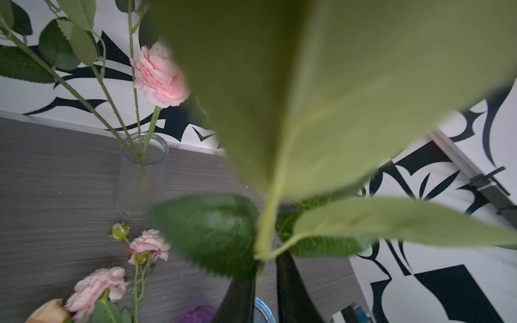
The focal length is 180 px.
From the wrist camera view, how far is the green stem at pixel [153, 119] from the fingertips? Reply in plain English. About 29.5 centimeters.
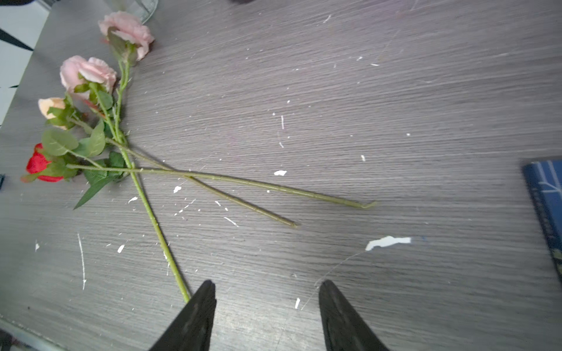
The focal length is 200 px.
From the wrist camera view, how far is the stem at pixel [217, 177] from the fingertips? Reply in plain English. About 15.7 centimeters.
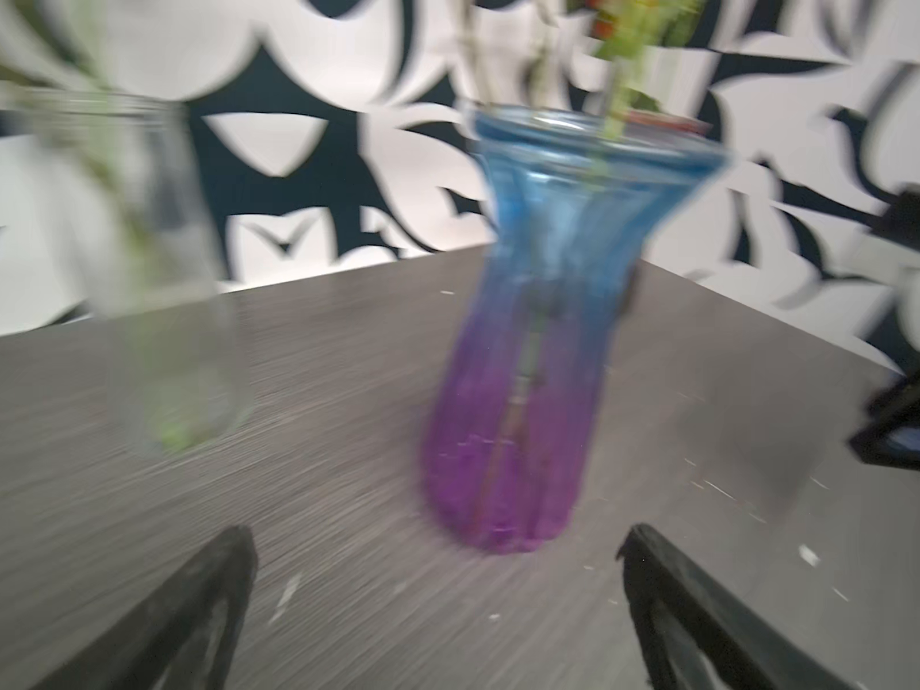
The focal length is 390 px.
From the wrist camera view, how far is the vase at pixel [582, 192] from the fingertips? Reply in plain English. About 12.5 centimeters.
